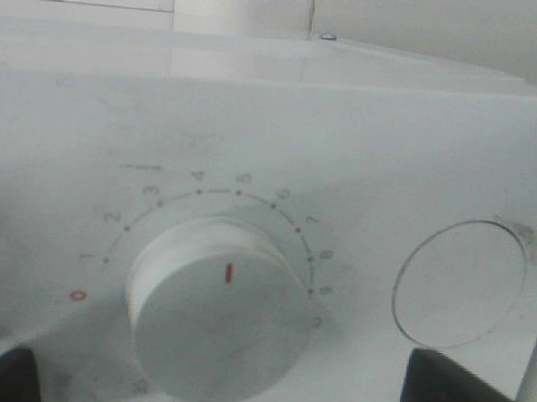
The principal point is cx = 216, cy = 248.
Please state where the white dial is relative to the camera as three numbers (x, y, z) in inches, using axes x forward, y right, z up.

(4.3, 0.0, -0.6)

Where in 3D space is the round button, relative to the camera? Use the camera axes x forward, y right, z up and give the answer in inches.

(5.4, 2.4, -0.4)

